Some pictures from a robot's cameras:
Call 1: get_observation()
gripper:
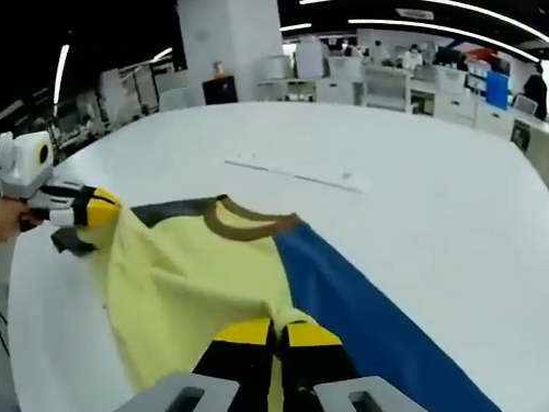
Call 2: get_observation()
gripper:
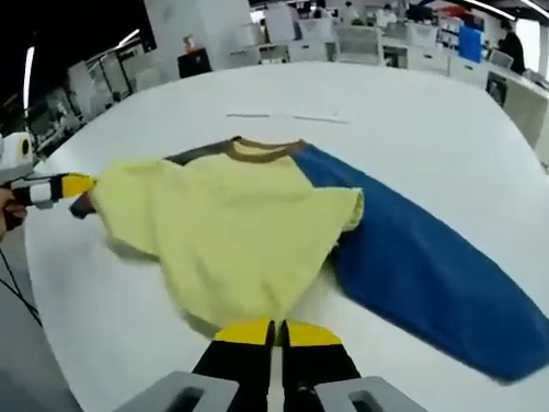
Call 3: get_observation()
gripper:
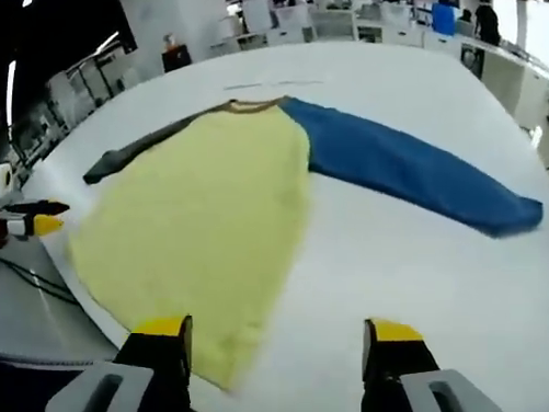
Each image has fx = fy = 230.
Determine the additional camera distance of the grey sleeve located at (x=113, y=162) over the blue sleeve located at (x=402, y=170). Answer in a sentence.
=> The distance from the camera to the grey sleeve located at (x=113, y=162) minus the distance to the blue sleeve located at (x=402, y=170) comes out to 0.19 m.
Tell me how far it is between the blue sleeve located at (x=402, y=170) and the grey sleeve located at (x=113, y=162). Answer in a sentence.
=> The 3D distance between the blue sleeve located at (x=402, y=170) and the grey sleeve located at (x=113, y=162) comes to 0.53 m.
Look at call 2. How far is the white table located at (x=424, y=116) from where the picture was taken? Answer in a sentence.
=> The image puts the white table located at (x=424, y=116) at a depth of 0.38 m.
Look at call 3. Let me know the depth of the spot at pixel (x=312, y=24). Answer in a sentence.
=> The depth of the spot at pixel (x=312, y=24) is 1.74 m.
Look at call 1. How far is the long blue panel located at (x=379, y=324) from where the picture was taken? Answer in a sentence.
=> The long blue panel located at (x=379, y=324) sits 0.16 m from the camera.
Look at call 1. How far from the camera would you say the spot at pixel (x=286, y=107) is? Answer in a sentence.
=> The spot at pixel (x=286, y=107) has a depth from the camera of 0.86 m.
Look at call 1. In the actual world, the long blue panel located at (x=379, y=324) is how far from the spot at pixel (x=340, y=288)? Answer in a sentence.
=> The real-world distance between the long blue panel located at (x=379, y=324) and the spot at pixel (x=340, y=288) is approximately 0.05 m.
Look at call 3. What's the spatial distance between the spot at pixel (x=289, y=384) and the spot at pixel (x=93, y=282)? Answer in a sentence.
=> The distance separating the spot at pixel (x=289, y=384) and the spot at pixel (x=93, y=282) is roughly 0.26 m.
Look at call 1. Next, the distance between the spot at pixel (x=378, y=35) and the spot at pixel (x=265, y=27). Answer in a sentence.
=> The vector from the spot at pixel (x=378, y=35) to the spot at pixel (x=265, y=27) has a length of 3.86 m.
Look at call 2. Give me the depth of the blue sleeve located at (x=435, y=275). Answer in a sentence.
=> The image puts the blue sleeve located at (x=435, y=275) at a depth of 0.17 m.
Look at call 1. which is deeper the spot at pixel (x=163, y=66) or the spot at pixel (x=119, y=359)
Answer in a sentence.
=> Between the spot at pixel (x=163, y=66) and the spot at pixel (x=119, y=359), the greater distance from the camera belongs to the spot at pixel (x=163, y=66).
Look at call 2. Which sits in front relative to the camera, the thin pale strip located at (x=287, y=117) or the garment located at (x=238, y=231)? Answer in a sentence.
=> Measured from the camera, the closer of the thin pale strip located at (x=287, y=117) and the garment located at (x=238, y=231) is the garment.
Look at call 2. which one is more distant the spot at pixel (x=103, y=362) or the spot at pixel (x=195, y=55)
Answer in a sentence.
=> Between the spot at pixel (x=103, y=362) and the spot at pixel (x=195, y=55), the one lying at greater depth is the spot at pixel (x=195, y=55).
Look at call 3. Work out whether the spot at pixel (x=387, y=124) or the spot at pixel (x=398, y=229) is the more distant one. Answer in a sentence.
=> Out of the spot at pixel (x=387, y=124) and the spot at pixel (x=398, y=229), the one further from the camera is the spot at pixel (x=387, y=124).
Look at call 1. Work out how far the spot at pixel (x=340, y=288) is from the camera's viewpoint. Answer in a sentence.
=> Measured from the camera, the spot at pixel (x=340, y=288) is 0.19 m away.
